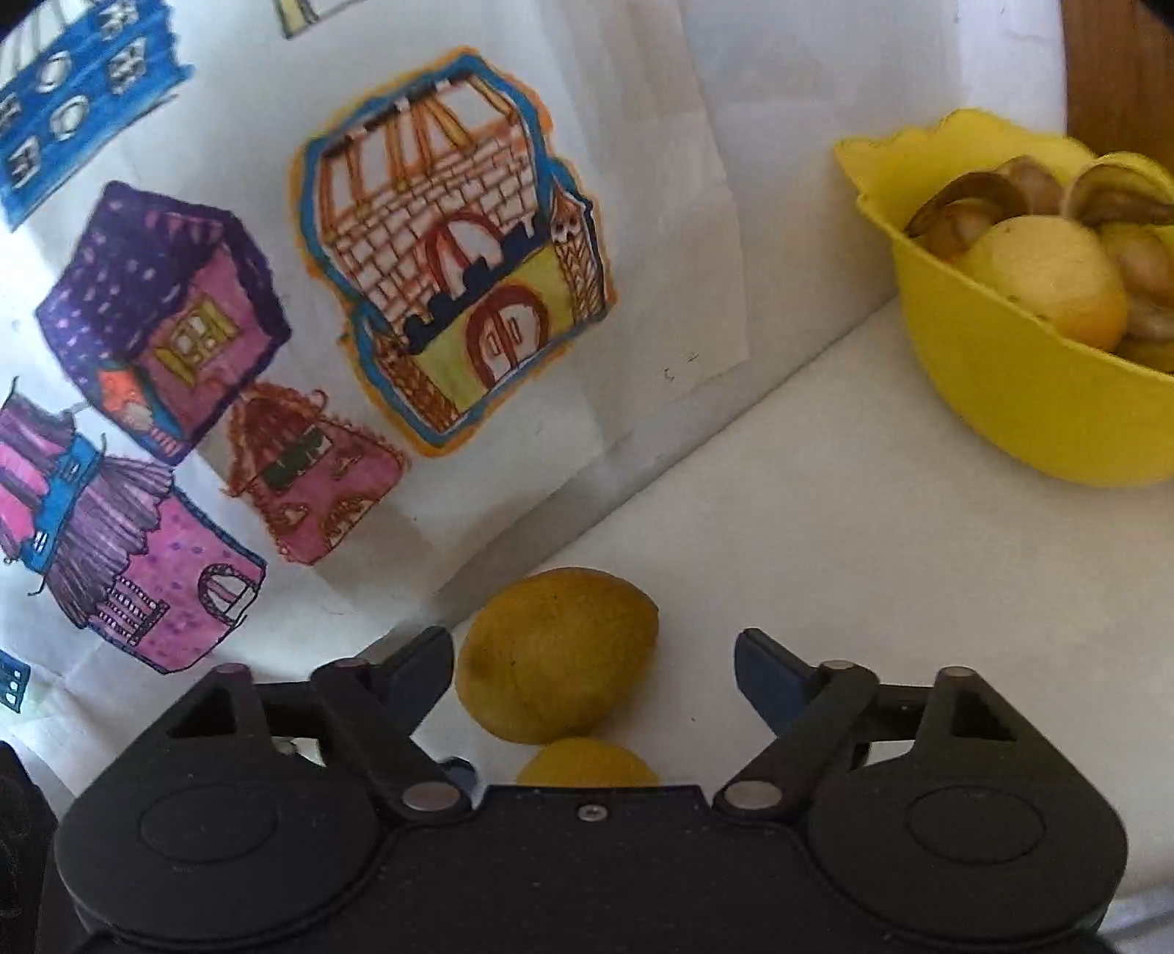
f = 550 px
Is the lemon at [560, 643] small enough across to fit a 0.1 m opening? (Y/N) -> Y
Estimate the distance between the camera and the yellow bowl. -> 0.140 m
